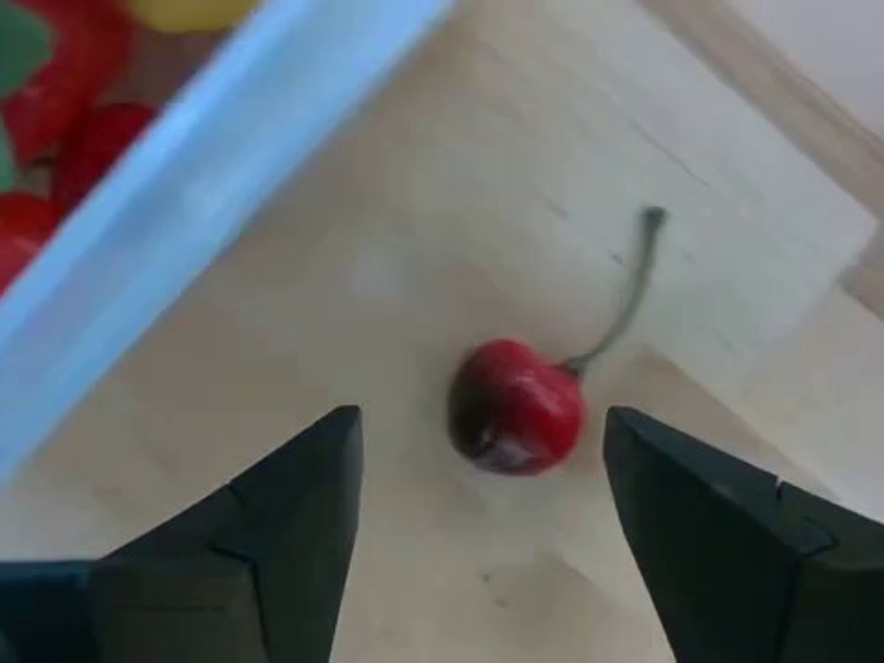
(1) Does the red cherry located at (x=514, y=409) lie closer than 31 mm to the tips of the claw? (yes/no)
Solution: yes
